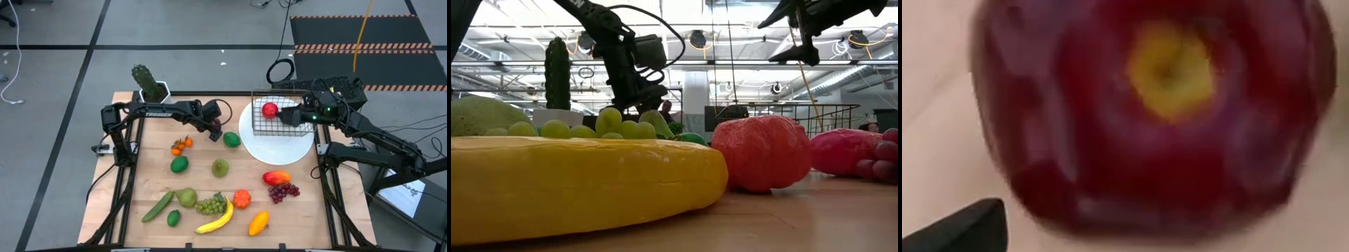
Depth to the dark red apple located at (1155, 82), please. -> 8.3 centimeters
How far from the camera would you say the spot at pixel (1023, 78) is? -> 8.2 centimeters
What's the camera's distance to the spot at pixel (1222, 115)? -> 8.3 centimeters
From this vantage point, how far off is the spot at pixel (1208, 115)? -> 8.3 centimeters
Nearer to camera: the spot at pixel (954, 85), or the spot at pixel (1095, 130)? -> the spot at pixel (1095, 130)
What is the range offset of the spot at pixel (1347, 112) behind the spot at pixel (1110, 159)? -> 8.1 centimeters
